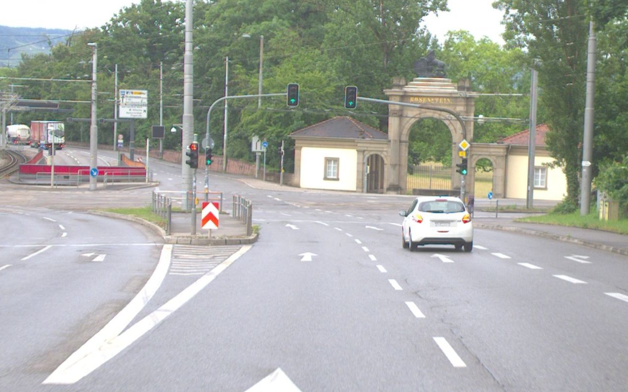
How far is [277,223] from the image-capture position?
48.6 meters

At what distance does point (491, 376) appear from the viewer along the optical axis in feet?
45.1

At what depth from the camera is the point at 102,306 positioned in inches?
844

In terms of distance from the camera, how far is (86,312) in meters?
20.3

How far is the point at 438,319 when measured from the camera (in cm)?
1924

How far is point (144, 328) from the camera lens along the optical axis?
18023 millimetres

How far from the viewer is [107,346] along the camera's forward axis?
16.0 m

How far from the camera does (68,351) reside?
15.8 m

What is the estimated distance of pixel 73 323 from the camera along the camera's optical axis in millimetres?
18778

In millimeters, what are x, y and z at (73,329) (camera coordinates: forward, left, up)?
(18054, 2551, -1406)
